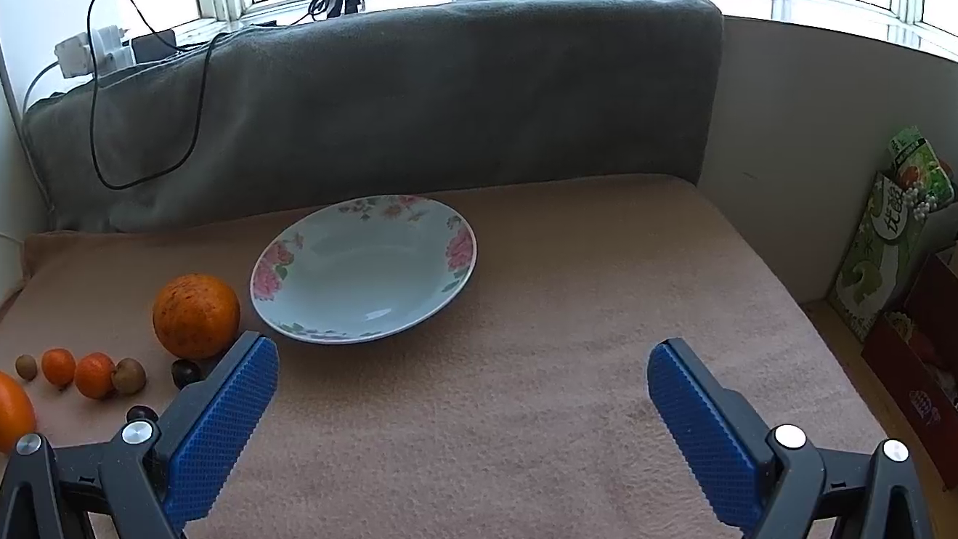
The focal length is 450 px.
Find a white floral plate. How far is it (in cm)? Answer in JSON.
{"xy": [362, 269], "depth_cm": 36.8}
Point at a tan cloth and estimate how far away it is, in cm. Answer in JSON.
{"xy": [463, 505], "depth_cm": 19.3}
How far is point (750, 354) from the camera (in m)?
0.241
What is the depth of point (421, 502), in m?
0.196
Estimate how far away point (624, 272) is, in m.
0.333
